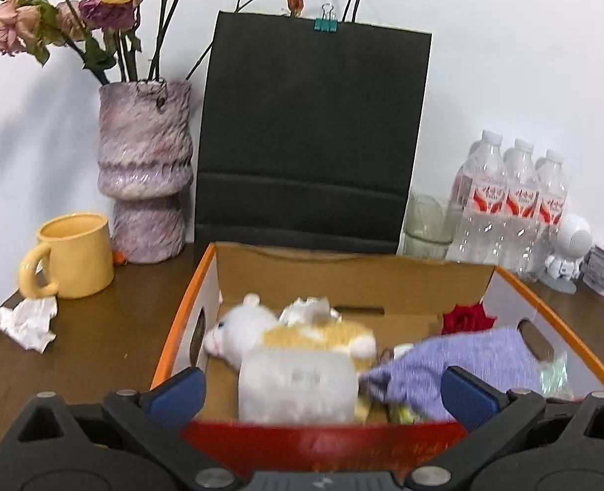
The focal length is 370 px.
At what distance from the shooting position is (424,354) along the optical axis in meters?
0.258

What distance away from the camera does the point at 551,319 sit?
0.295 meters

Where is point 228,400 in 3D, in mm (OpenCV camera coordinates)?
(-60, 121, 271)

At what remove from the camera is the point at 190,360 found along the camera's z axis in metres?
0.252

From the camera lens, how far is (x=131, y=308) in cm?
37.7

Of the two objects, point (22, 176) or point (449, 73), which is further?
point (22, 176)

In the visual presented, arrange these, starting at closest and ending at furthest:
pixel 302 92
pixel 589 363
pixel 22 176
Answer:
1. pixel 589 363
2. pixel 302 92
3. pixel 22 176

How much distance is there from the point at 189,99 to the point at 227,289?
0.829ft

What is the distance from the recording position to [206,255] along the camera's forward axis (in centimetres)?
34.2

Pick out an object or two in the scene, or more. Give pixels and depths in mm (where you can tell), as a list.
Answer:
- black paper bag [311, 144]: 423 mm
- white-and-yellow plush toy [276, 337]
- crumpled tissue [14, 320]: 294 mm
- white pack [296, 383]: 185 mm
- purple cloth [484, 353]: 244 mm
- yellow mug [71, 254]: 360 mm

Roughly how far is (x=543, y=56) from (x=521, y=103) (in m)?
0.101

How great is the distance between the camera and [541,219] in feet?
1.663

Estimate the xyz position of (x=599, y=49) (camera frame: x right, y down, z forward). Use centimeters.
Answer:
(52.9, -38.1, 43.9)

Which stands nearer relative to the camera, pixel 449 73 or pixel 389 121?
pixel 389 121

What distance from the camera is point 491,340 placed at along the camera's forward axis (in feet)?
0.841

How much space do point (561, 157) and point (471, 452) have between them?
0.605 m

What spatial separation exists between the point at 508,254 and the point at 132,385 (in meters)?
0.565

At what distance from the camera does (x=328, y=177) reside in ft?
1.426
